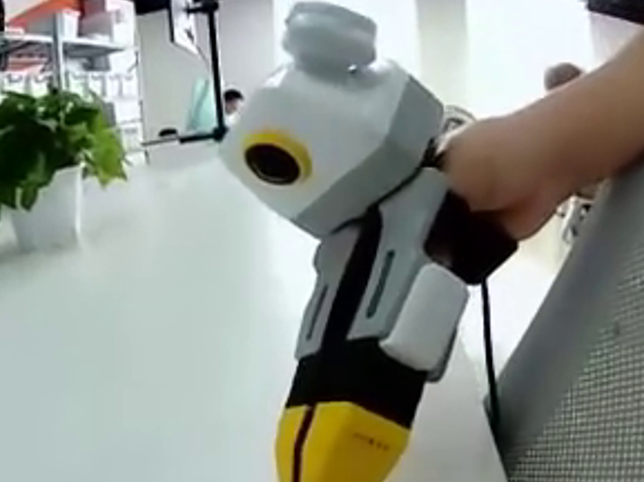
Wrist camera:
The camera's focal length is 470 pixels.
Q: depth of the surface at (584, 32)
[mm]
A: About 5159 millimetres
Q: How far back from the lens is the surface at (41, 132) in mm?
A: About 642 millimetres
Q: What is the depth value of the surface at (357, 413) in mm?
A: About 135 millimetres
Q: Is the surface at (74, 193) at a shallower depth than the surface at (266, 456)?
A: No
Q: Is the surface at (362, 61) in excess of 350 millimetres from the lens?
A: No
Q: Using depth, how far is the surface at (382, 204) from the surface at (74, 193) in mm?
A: About 704 millimetres
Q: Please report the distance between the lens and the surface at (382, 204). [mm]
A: About 186 millimetres
